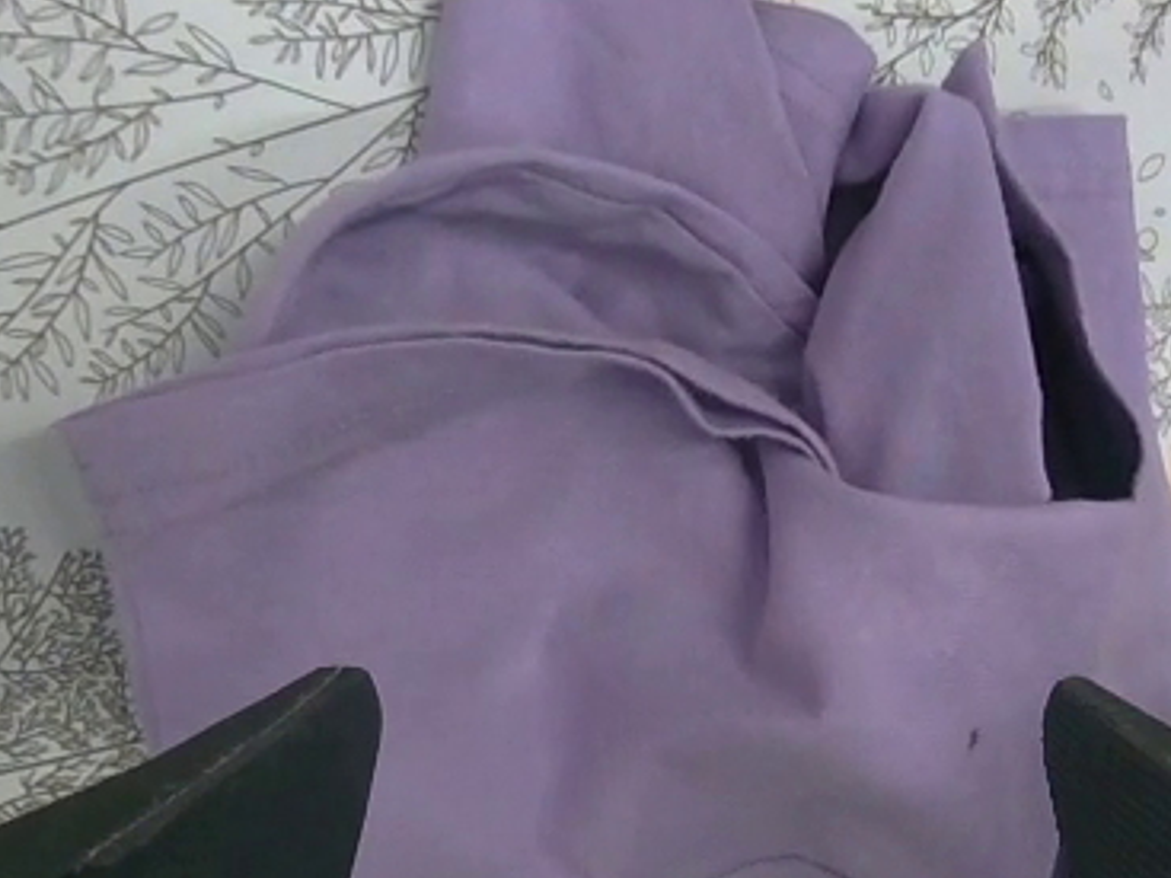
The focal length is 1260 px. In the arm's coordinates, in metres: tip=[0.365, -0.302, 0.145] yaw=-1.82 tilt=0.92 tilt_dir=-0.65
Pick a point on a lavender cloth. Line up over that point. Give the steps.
Lavender cloth: at (620, 429)
Where the gripper would land: (500, 630)
Gap right in the picture ≈ 0.019 m
Gap up in the picture ≈ 0.035 m
Picture right, in the arm's axes = (cos(yaw), sin(yaw)) = (cos(-1.82), sin(-1.82)) = (-0.247, -0.969)
Picture up, in the arm's axes = (-sin(yaw), cos(yaw)) = (0.969, -0.247)
Move = gap right · picture right + gap up · picture up = 0.019 · (-0.247, -0.969) + 0.035 · (0.969, -0.247) = (0.029, -0.027) m
New position = tip + move = (0.365, -0.302) + (0.029, -0.027) = (0.394, -0.329) m
Distance to move = √(0.029² + (-0.027)²) = 0.040 m
Already lined up (within 0.02 m)? 0.040 ≥ 0.02, so no
